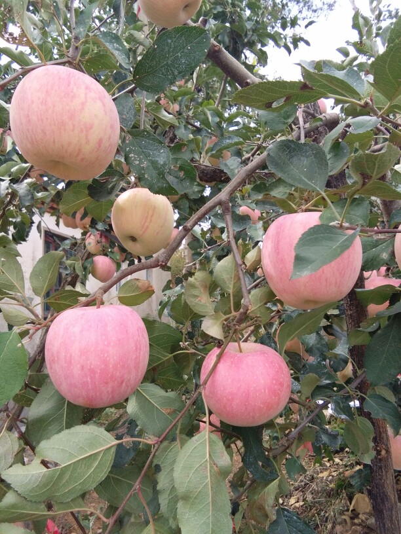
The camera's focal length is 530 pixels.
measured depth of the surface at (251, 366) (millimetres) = 382
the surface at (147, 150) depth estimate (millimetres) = 466
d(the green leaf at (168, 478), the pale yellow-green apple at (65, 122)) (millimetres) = 273
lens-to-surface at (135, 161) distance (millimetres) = 464
